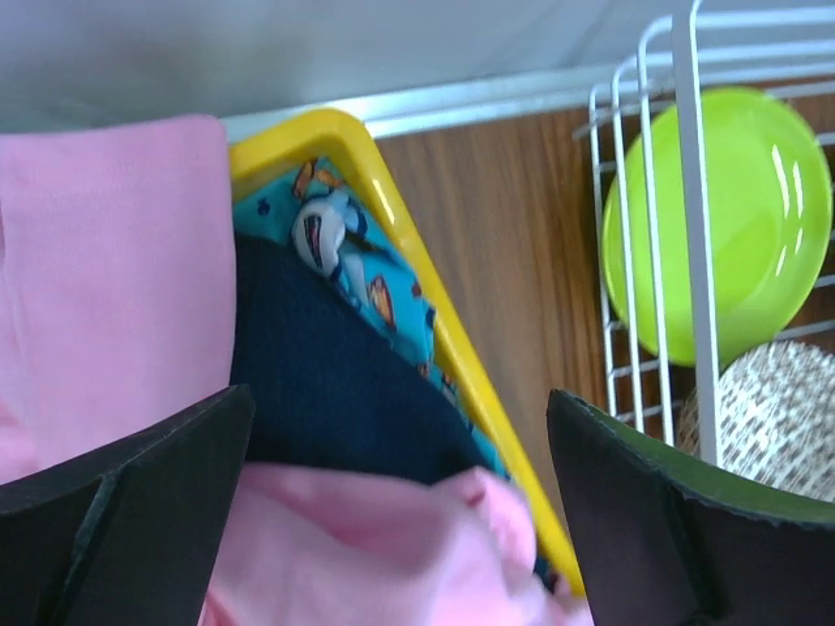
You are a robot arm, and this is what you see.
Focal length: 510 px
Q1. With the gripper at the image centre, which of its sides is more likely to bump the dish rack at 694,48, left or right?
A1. right

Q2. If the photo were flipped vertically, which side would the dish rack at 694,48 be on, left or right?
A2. right

